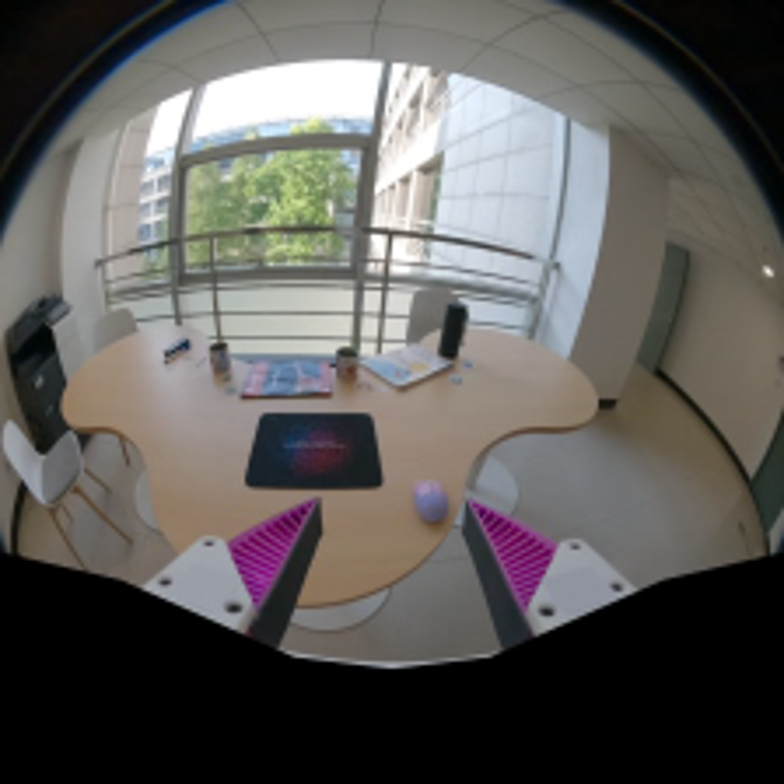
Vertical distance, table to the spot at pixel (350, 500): 0.0 cm
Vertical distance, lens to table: 51.0 cm
